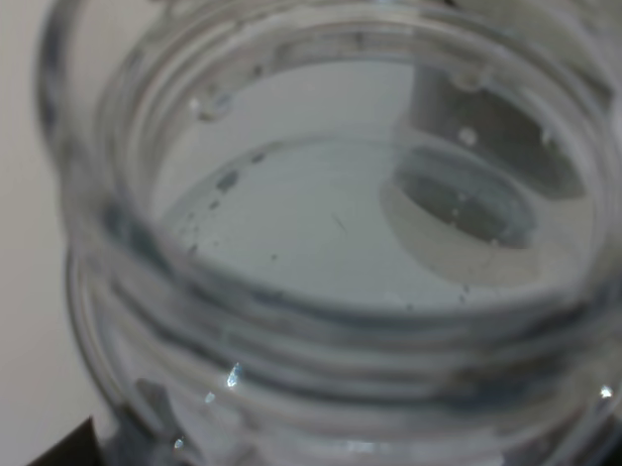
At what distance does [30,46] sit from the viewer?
19.0 centimetres

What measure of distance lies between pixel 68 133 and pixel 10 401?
0.077m

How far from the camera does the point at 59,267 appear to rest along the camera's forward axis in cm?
16.3

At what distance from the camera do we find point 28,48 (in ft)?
0.621

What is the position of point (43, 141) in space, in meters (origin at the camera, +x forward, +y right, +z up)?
(0.179, -0.077, 0.026)

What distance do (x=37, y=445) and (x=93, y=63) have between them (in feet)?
0.365

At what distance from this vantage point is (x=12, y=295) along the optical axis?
0.159 metres

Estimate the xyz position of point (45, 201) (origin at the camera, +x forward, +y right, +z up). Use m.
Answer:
(0.170, -0.073, 0.009)

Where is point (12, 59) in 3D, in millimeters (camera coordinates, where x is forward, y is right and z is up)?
(188, -90, 53)

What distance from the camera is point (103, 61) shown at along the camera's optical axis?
191 mm

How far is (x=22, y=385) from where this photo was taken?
0.493 ft

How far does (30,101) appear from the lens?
18.3 centimetres

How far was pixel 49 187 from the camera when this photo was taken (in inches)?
6.80

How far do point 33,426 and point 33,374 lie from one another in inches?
0.48

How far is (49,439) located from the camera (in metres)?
0.146

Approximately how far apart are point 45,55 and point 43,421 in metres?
0.109

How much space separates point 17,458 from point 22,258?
1.97 inches
